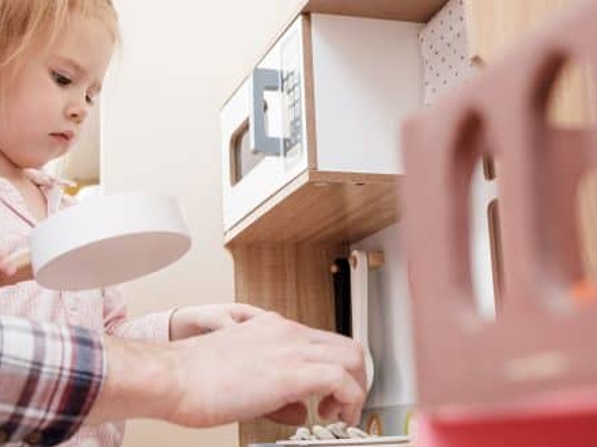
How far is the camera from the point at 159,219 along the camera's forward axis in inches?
37.5

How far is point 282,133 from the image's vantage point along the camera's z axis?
1392 millimetres

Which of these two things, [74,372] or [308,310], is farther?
[308,310]

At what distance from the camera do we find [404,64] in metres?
1.42

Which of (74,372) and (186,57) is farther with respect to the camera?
(186,57)

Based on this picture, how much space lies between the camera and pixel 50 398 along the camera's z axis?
639 mm

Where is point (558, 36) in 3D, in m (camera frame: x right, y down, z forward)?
(0.09, -0.07, 0.34)

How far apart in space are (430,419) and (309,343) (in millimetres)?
319

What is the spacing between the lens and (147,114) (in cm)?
177

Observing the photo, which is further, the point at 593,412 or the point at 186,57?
the point at 186,57

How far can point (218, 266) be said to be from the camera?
172 cm

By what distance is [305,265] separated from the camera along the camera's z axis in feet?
5.71

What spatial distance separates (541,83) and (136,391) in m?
0.41

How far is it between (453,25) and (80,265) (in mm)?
681

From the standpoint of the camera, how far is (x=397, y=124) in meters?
1.36

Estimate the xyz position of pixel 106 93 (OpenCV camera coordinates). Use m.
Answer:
(-0.36, -0.25, 1.76)

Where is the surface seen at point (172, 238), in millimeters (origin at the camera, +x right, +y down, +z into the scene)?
(-134, 16, 987)

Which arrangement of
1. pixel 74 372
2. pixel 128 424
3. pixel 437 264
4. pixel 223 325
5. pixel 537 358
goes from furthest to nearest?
pixel 128 424, pixel 223 325, pixel 74 372, pixel 437 264, pixel 537 358

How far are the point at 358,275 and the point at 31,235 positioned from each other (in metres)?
0.80

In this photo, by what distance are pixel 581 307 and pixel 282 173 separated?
1076 millimetres

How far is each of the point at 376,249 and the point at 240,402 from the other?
40.7 inches

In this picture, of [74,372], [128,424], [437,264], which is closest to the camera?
[437,264]

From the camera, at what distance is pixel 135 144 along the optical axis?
1.75 meters
